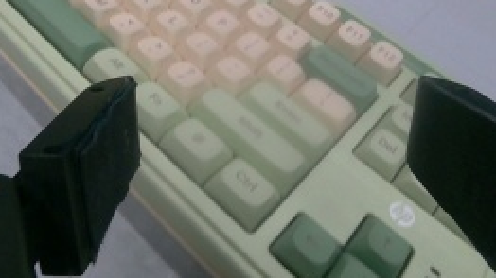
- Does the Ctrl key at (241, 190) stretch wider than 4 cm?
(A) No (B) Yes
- (A) No
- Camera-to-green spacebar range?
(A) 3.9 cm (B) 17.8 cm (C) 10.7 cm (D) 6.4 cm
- (B) 17.8 cm
